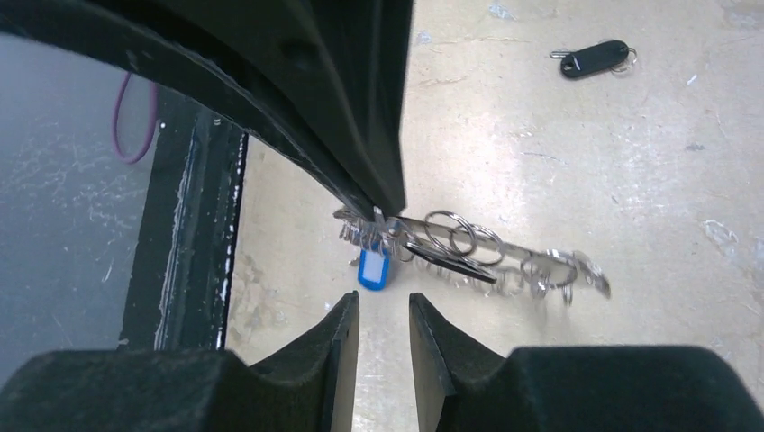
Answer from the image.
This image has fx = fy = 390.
In the photo, the black key fob near (x=603, y=56) is found to the right of the gripper.
Depth-wise, along the approach, the black key fob near (x=603, y=56) lies in front of the fingers by 0.214 metres.
